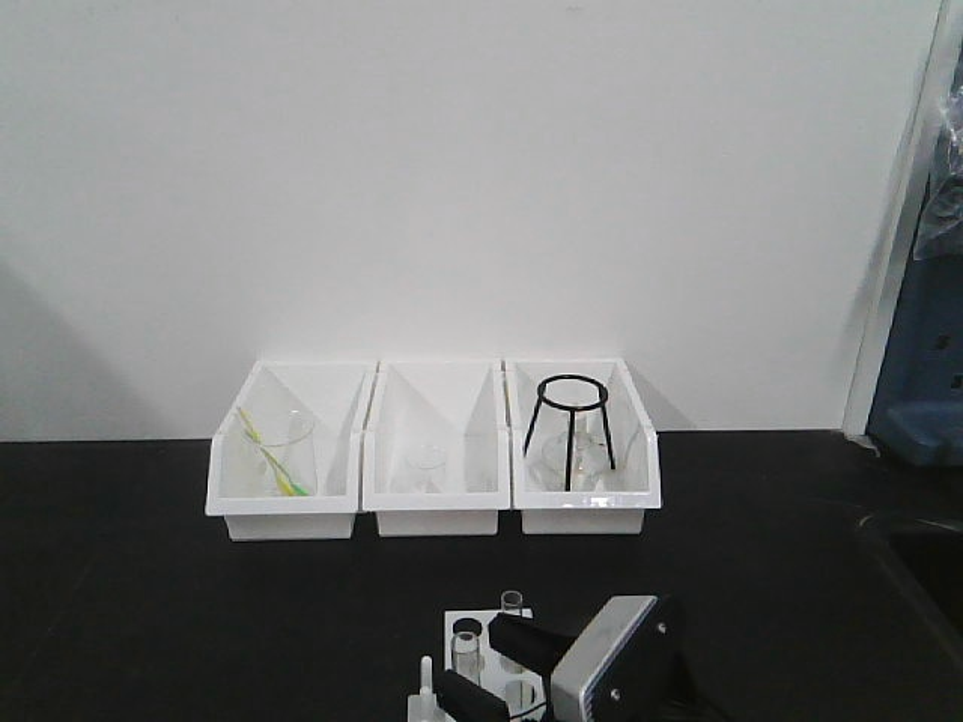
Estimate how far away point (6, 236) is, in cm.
86.8
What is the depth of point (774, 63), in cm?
82.1
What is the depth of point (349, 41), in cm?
79.7
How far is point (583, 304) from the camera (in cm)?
92.6
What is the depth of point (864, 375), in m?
0.968
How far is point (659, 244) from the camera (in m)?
0.899
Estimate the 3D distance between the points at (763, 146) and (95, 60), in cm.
75.1
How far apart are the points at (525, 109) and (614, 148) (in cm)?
11.2
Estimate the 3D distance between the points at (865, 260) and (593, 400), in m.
0.378
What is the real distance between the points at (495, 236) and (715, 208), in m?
0.266
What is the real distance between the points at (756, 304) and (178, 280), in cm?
72.3
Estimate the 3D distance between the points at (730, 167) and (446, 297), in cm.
37.1
